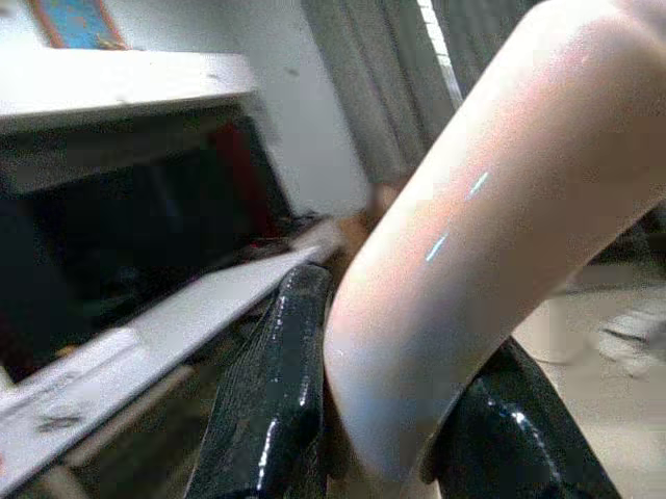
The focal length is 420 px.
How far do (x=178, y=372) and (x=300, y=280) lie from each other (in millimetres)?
876

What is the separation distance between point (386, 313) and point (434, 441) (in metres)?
0.022

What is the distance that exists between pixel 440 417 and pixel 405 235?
27mm

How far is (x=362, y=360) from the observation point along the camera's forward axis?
0.199 feet

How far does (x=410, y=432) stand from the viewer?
0.201ft

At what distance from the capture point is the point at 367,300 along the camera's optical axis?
61 mm

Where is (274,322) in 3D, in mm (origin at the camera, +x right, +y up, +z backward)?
(-9, -12, -65)

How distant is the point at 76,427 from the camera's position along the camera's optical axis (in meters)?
0.795

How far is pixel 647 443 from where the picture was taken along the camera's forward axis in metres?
0.851

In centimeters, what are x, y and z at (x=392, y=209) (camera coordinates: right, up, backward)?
(0.9, 0.5, -6.3)

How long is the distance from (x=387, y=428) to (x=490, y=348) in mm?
19

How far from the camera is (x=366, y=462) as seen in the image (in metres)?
0.063

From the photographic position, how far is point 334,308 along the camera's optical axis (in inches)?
2.65

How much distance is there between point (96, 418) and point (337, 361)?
3.003 ft

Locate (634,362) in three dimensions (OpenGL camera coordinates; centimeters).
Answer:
(70.9, -27.8, -99.0)

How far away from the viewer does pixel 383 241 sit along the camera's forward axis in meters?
0.062

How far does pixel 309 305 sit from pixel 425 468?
0.031m

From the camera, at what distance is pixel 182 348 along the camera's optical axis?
948 millimetres
